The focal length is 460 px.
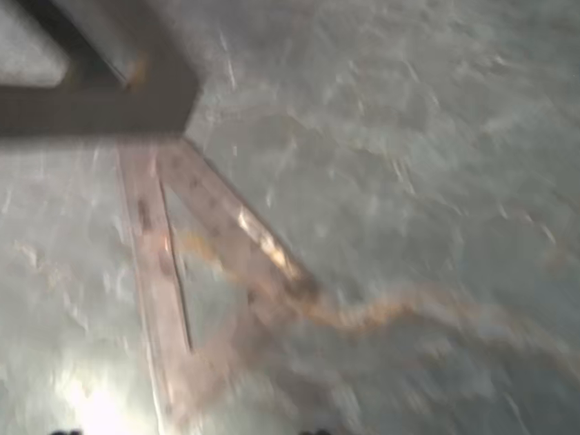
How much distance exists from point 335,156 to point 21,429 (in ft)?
0.468

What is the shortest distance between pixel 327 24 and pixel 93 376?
0.461ft

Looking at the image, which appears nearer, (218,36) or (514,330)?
(514,330)

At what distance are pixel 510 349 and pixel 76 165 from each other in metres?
0.151

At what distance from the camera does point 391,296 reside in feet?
0.495

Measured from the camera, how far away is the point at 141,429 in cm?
15.0

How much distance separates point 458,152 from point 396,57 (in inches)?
1.36

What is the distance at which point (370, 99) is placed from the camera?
160 mm

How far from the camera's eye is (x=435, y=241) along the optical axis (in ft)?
0.500

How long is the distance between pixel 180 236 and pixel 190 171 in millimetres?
22

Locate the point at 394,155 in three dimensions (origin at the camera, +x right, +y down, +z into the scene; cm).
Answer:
(3.0, -1.9, 15.7)

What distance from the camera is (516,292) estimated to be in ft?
0.489

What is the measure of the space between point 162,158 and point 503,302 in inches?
4.46

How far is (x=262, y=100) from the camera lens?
0.535ft

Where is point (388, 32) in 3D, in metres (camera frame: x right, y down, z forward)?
(0.030, -0.057, 0.163)

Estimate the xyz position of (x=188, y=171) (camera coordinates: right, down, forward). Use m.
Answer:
(-0.037, -0.016, 0.162)

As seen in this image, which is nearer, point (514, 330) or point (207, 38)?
point (514, 330)

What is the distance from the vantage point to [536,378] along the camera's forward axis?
14.6cm

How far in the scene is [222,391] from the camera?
0.493 ft

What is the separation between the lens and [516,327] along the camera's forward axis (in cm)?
14.8
